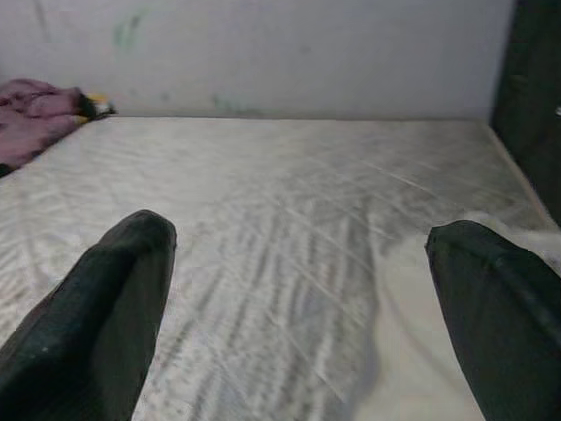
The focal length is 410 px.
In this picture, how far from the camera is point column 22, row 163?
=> Maybe 113 centimeters.
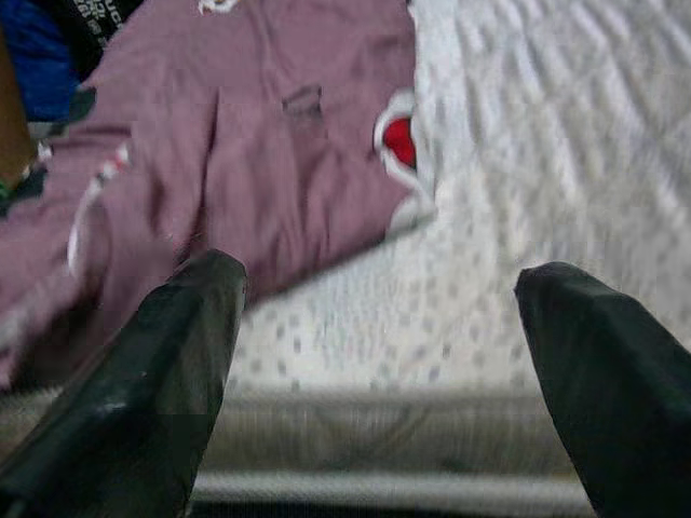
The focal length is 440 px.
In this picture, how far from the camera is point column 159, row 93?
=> Maybe 32 centimeters.
